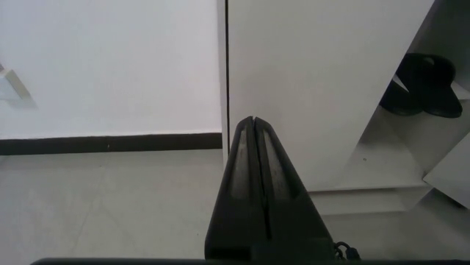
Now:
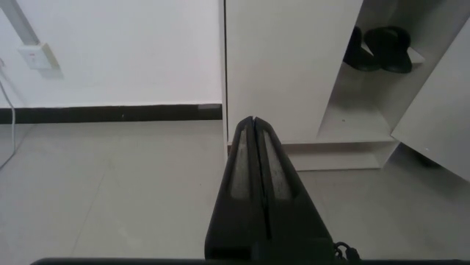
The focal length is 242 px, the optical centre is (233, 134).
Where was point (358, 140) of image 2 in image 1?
[384, 187]
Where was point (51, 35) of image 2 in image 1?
[17, 61]
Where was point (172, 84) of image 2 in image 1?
[164, 113]
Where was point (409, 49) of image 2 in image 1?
[453, 84]
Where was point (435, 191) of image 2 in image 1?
out of view
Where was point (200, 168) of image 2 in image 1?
[196, 213]
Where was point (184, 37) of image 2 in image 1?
[176, 62]
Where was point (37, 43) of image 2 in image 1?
[1, 70]
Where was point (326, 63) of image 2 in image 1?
[356, 110]
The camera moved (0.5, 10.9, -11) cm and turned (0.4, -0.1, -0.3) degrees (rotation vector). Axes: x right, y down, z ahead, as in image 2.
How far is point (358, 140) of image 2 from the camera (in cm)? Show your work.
In image 1: (384, 187)
Lens distortion: small
Without the rotation = (384, 187) rotated by (-0.4, 0.1, 0.3) degrees = (385, 190)
Parallax in y = 190 - 140 = 50 px
Pixels from centre = 190 - 134 = 56 px
Depth = (focal length * move down - pixels from centre * move ahead) / parallax = (242 * 10.9 - 56 * (-11)) / 50 = (2637.8 - (-616)) / 50 = 3253.8 / 50 = 65.1 cm
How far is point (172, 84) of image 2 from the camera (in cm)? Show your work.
In image 1: (164, 113)
Lens distortion: small
Without the rotation = (164, 113) rotated by (-0.4, 0.1, 0.3) degrees = (165, 114)
Parallax in y = 114 - 84 = 30 px
Pixels from centre = 114 - 134 = -20 px
Depth = (focal length * move down - pixels from centre * move ahead) / parallax = (242 * 10.9 - (-20) * (-11)) / 30 = (2637.8 - 220) / 30 = 2417.8 / 30 = 80.6 cm
